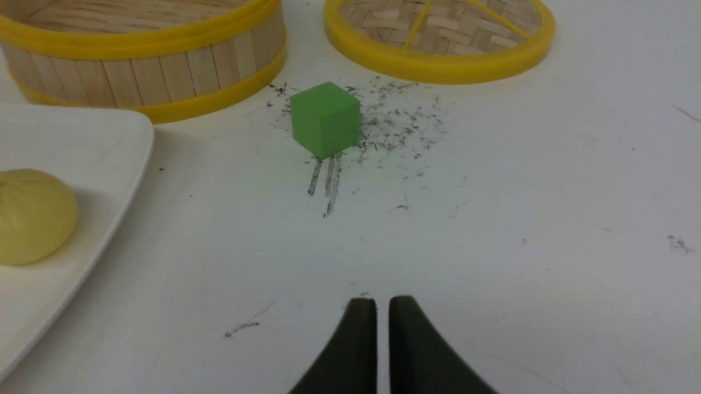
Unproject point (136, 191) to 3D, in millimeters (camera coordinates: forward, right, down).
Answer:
(278, -125, -8)

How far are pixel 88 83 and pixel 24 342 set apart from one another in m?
0.194

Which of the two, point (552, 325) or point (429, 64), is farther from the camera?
point (429, 64)

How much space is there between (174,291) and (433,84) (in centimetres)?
26.6

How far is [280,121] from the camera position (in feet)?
1.205

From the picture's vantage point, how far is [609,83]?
0.422 meters

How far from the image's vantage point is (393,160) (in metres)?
0.338

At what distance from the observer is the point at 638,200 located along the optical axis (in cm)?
31.4

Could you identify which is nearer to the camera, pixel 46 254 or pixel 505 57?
pixel 46 254

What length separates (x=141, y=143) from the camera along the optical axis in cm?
30.5

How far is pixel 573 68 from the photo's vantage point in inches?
17.33

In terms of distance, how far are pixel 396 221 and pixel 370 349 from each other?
0.672 ft

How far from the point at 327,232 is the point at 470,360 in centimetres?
10.6

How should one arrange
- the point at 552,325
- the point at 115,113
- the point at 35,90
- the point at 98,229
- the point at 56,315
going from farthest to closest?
the point at 35,90 → the point at 115,113 → the point at 98,229 → the point at 552,325 → the point at 56,315

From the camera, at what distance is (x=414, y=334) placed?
0.095 m

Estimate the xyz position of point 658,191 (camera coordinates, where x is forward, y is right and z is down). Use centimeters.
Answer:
(32.1, 19.1, -0.9)

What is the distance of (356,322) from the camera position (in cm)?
10.0

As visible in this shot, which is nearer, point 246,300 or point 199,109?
point 246,300

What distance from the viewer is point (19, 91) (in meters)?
0.376

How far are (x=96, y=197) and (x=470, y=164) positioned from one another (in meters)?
0.234

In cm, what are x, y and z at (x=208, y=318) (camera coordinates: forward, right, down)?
(24.2, -7.4, 5.5)

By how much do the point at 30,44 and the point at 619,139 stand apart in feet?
1.333

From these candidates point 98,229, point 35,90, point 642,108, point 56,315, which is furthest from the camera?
point 642,108
